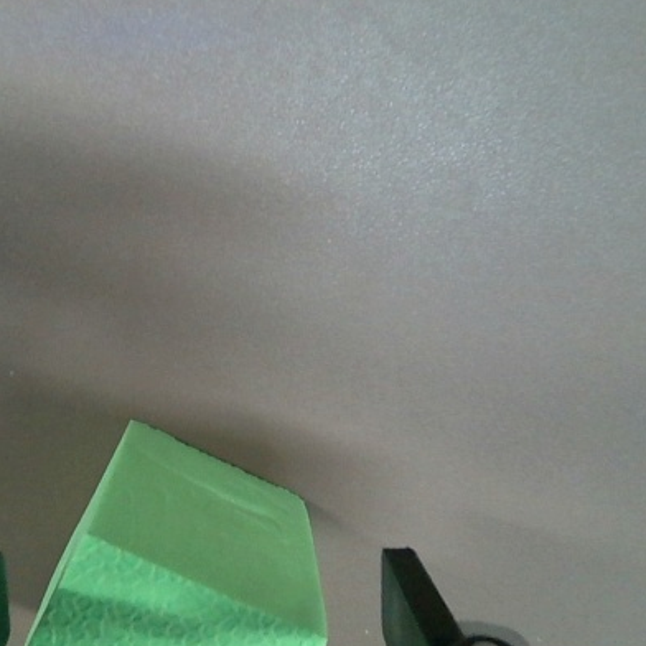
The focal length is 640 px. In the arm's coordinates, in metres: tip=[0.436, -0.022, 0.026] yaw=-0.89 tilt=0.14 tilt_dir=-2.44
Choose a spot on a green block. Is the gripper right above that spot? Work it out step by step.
Green block: pixel (185, 612)
Where the gripper would land: (196, 559)
Error right in the image ~ 0.000 m
Error up in the image ~ 0.011 m (measured in the arm's xy plane; from this camera angle, the point appears below the landing spot)
Image right, in the arm's axes = (cos(yaw), sin(yaw)) = (cos(-0.89), sin(-0.89)) = (0.629, -0.777)
Image up, in the arm's axes = (-sin(yaw), cos(yaw)) = (0.777, 0.629)
Move = error right * image right + error up * image up = 0.000 * (0.629, -0.777) + 0.011 * (0.777, 0.629) = (0.009, 0.007) m
Goal = tip + move = (0.436, -0.022) + (0.009, 0.007) = (0.445, -0.015) m
Length of the move = sqrt(0.009**2 + 0.007**2) = 0.011 m
Lined up (within 0.02 m)? 0.011 < 0.02, so yes
